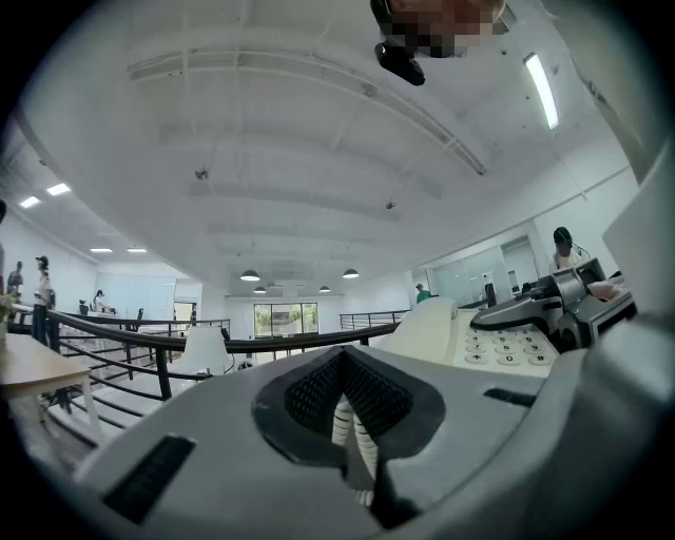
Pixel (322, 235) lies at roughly 4.649 m from the camera.
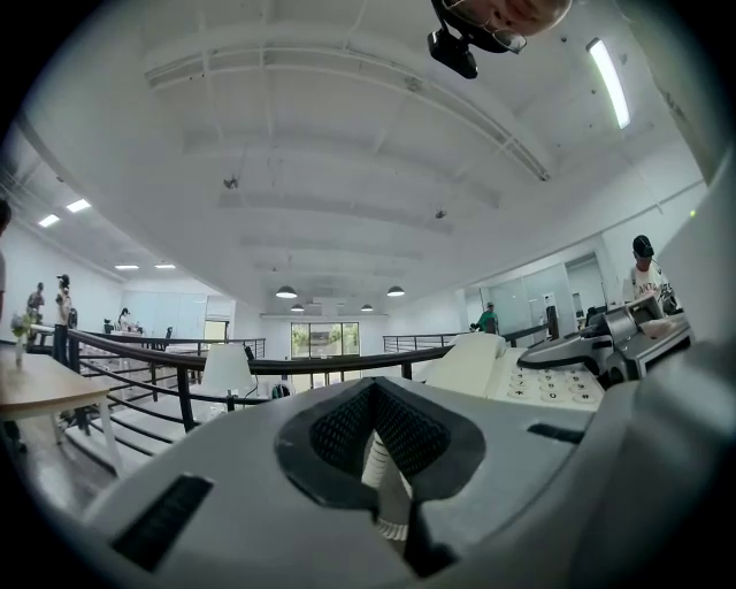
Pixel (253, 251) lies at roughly 4.013 m from the camera.
